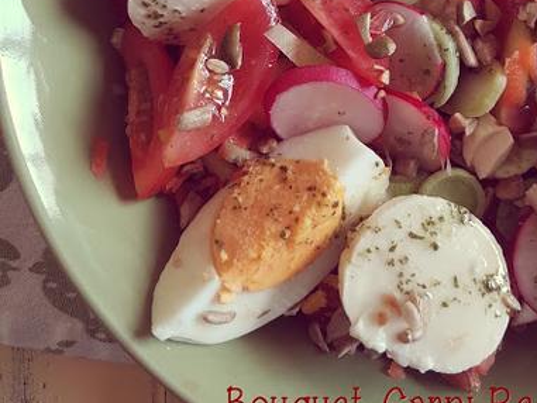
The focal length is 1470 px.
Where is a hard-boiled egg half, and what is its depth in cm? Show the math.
Position in the image: (268, 238)
Edges: (158, 337), (364, 145)
Size in pixels = √((364 − 158)² + (337 − 145)²) = 282 px
Real size ≈ 5.5 cm
Distance from the camera = focal length × real size ÷ size in pixels = 1470 × 5.5 ÷ 282 = 28.7 cm
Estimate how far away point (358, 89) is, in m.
0.29
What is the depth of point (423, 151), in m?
0.30
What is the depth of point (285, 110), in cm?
29.3
